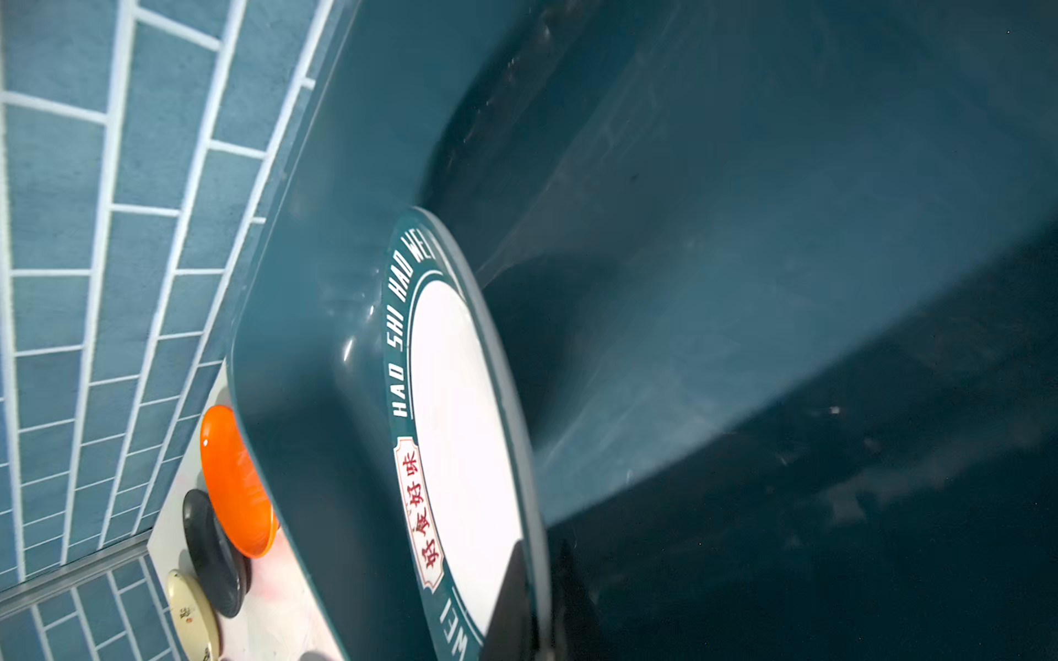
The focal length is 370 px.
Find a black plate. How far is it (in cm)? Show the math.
Pixel: (218, 561)
Endpoints: (185, 495), (240, 606)
Size in pixels = √((240 - 185)² + (606 - 495)²) = 124 px
Actual size ≈ 14.7 cm
Distance = focal length · actual size / size in pixels = 370 · 14.7 / 124 = 43.9 cm
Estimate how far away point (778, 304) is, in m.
0.14
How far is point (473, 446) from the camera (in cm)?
16.0
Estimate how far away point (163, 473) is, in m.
0.58
